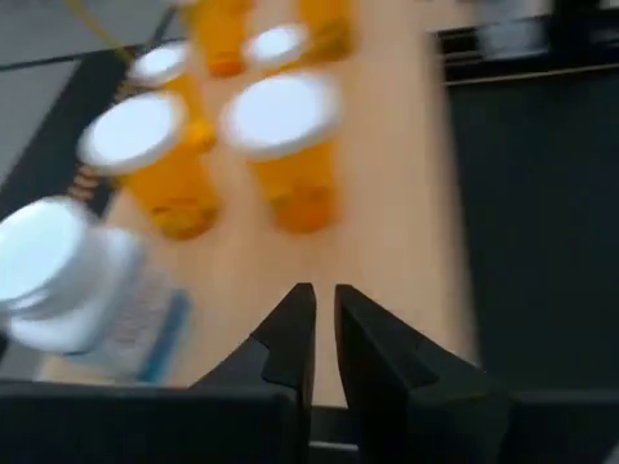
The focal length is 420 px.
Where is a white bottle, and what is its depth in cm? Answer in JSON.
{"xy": [63, 275], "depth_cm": 12.0}
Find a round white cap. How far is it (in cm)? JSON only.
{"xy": [275, 47], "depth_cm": 20.5}
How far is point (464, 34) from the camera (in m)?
0.471
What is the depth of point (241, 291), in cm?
19.2
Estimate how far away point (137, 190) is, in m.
0.187
